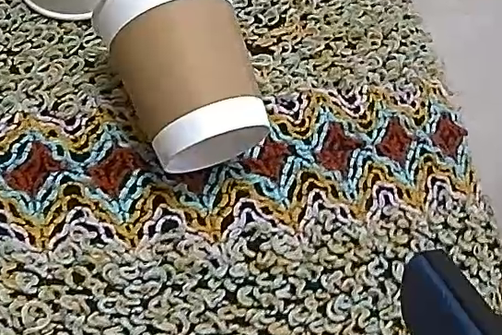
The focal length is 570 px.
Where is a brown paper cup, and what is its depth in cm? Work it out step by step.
Location: (170, 30)
Edges: (124, 84), (244, 44)
Size in pixels = sqrt((244 - 124)^2 + (84 - 44)^2) = 126 px
Real size: about 5.7 cm
Distance from the camera = focal length * real size / size in pixels = 570 * 5.7 / 126 = 25.8 cm
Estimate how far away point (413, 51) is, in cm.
34.0
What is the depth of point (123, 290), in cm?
24.3
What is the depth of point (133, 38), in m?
0.253
